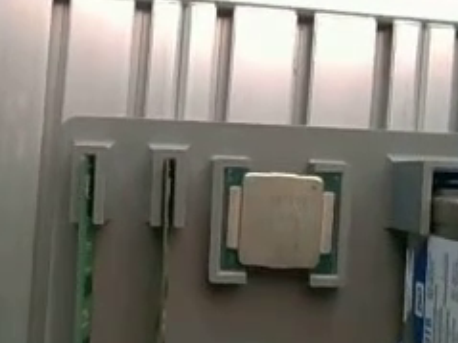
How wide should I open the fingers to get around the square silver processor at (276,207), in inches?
1.9 inches
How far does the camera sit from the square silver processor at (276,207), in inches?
13.7 inches
